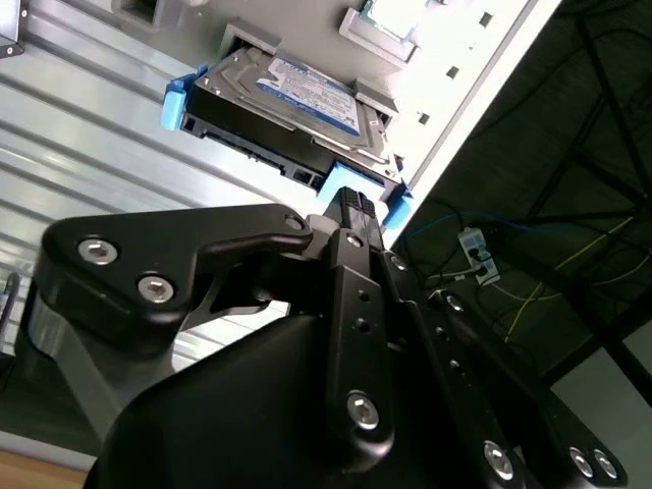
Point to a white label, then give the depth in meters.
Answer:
(311, 94), 0.231 meters

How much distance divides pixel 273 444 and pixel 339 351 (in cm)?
2.0

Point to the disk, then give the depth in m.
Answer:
[267, 110], 0.177 m

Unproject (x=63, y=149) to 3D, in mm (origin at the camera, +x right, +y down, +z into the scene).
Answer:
(-224, -80, 343)

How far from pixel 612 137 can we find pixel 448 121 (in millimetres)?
1087

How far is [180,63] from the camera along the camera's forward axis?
305 millimetres

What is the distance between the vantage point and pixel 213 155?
344 mm

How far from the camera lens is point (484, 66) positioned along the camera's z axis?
0.993 feet

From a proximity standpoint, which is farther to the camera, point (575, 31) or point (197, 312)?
point (575, 31)

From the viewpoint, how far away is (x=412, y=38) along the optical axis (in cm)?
27.9

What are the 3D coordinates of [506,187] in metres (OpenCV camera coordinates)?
(0.561, -0.168, 1.235)

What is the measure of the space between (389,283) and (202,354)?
0.413 meters

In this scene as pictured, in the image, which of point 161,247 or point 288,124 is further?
point 288,124

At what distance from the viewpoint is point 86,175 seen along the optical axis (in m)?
0.356

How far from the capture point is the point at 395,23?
27.0 cm

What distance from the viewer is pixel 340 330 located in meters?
0.080

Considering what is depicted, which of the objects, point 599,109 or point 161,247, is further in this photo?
point 599,109

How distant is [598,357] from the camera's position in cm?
148.6

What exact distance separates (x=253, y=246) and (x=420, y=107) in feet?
0.849
